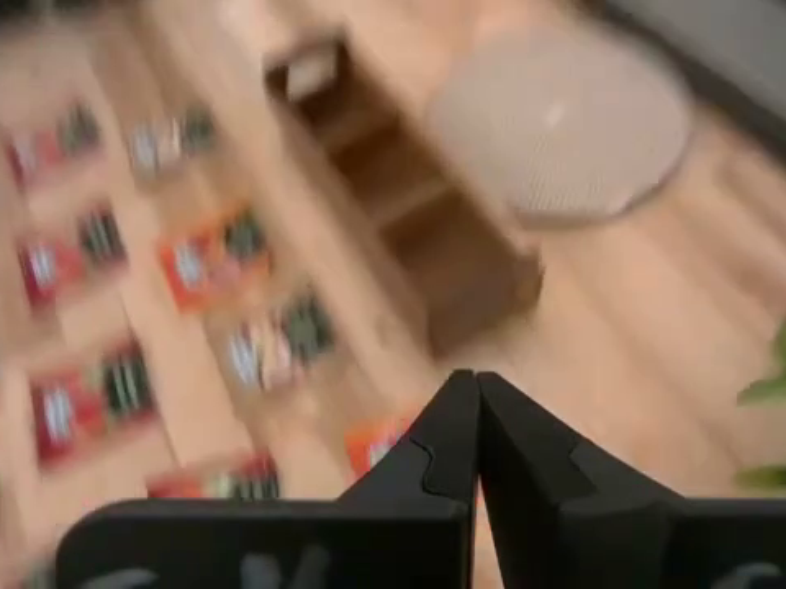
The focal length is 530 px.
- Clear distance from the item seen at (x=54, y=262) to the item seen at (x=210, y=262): 2.6 centimeters
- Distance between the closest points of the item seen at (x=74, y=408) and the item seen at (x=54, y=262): 5.8 centimeters
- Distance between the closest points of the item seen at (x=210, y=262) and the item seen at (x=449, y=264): 5.3 centimeters
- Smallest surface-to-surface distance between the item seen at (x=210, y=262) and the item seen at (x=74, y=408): 3.6 centimeters
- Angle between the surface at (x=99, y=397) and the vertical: 86 degrees
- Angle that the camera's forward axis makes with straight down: 29 degrees
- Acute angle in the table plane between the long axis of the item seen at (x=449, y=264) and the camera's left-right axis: 61 degrees
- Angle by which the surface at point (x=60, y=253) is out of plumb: 89 degrees
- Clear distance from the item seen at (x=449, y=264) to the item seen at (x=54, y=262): 14.6 centimeters
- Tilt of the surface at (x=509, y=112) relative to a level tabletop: 0 degrees
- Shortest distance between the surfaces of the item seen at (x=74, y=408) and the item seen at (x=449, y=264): 15.6 centimeters
